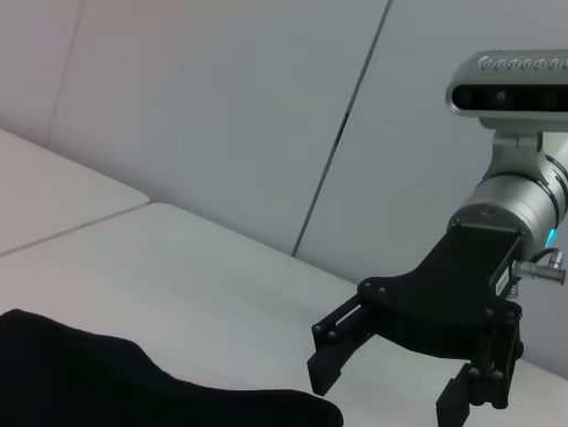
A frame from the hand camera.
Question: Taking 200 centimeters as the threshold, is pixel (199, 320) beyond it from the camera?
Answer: No

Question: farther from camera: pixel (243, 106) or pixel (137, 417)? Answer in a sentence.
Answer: In terms of distance to the camera, between pixel (243, 106) and pixel (137, 417) the larger belongs to pixel (243, 106).

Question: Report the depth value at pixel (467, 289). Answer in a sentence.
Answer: Looking through the camera, pixel (467, 289) is about 36.2 centimeters away.

